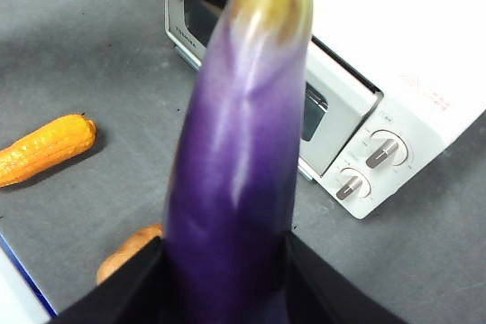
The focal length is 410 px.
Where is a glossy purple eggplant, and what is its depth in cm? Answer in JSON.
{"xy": [233, 182], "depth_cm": 9.4}
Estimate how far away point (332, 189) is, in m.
0.477
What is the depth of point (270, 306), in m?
0.102
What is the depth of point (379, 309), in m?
0.079
